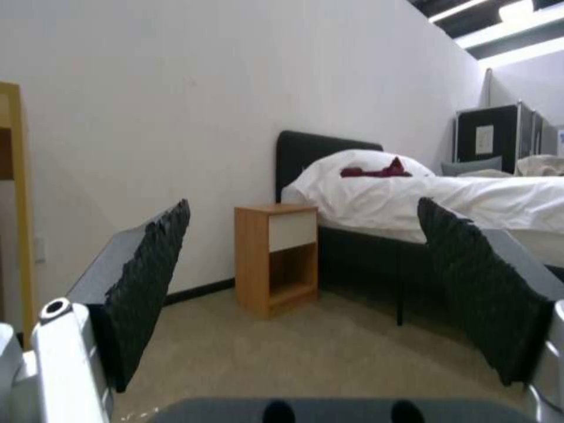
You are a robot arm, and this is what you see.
The additional distance from the camera to the spot at pixel (128, 96), beyond the spot at pixel (8, 155), is 47 cm.
From where the picture was taken, the spot at pixel (299, 72) is about 226 cm away.
distance from the spot at pixel (259, 100) to the spot at pixel (80, 91) is roughly 107 cm
Looking at the spot at pixel (259, 100) and the spot at pixel (379, 95), the camera sits closer to the spot at pixel (259, 100).
Looking through the camera, the spot at pixel (266, 211) is about 148 cm away.
The depth of the spot at pixel (80, 91) is 138 cm.
